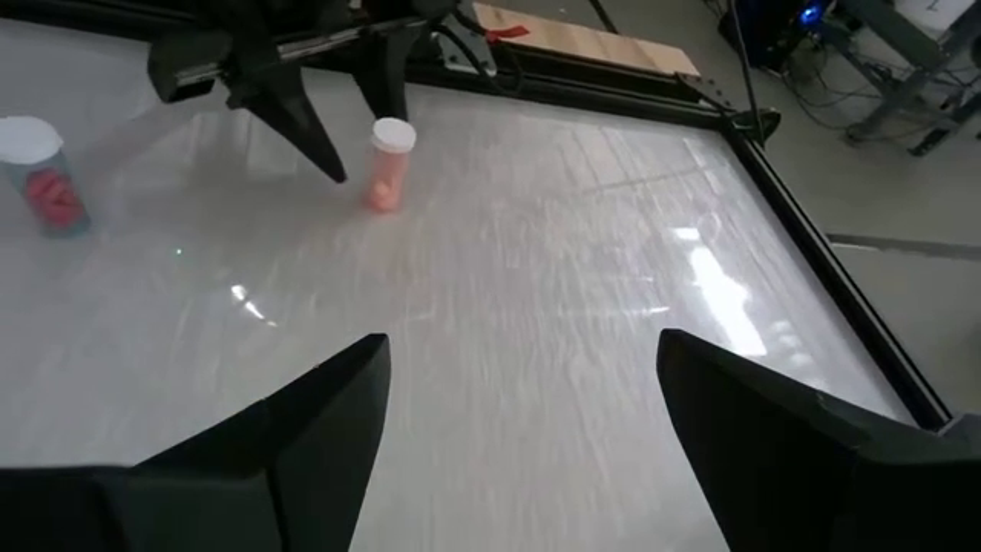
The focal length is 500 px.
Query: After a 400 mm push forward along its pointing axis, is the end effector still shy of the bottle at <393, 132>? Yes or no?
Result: No.
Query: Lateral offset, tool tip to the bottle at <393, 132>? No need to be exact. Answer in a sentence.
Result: To be in line with the bottle at <393, 132>, the fingertips should slide 7 cm to the left.
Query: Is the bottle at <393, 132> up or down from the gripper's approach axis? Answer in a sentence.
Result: To aim directly at the bottle at <393, 132>, the end effector must shift, in its own frame, up.
